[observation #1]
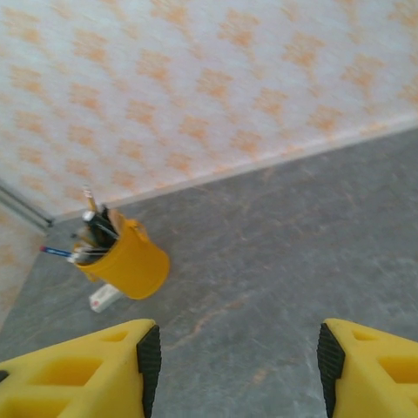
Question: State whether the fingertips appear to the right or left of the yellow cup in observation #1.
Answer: Right.

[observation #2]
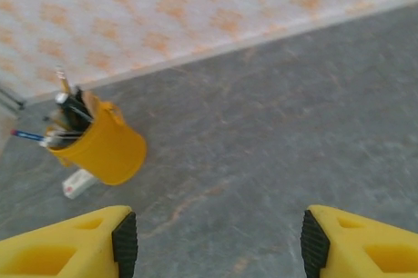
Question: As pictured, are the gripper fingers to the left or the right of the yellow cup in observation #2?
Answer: Right.

